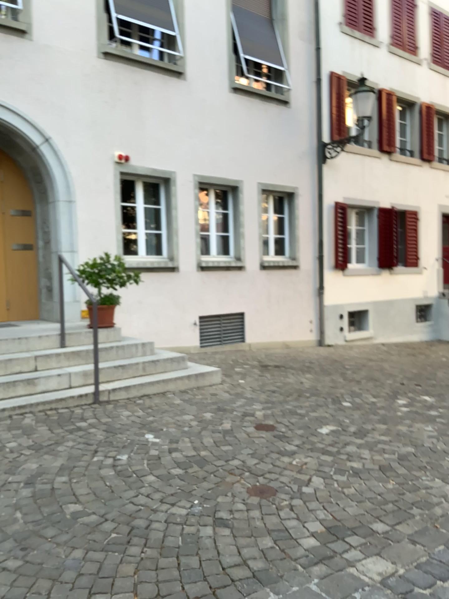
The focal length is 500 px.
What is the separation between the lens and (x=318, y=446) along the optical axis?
12.7ft

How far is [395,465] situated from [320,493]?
0.80 metres

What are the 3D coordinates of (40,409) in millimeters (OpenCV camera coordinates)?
(-1752, 1111, 4785)

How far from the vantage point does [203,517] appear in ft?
9.19

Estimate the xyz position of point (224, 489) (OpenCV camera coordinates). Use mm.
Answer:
(6, 1237, 3166)

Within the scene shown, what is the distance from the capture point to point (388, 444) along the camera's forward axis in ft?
12.8

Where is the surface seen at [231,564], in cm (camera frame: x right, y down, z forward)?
(4, 131, 242)

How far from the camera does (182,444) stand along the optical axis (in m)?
3.89

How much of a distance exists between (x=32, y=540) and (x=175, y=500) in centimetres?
82

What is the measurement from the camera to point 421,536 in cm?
269

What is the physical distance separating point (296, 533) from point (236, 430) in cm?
161

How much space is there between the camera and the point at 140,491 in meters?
3.09

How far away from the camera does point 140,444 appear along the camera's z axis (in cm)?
389

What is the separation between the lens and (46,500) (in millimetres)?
2932

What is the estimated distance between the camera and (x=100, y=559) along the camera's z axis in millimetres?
2391
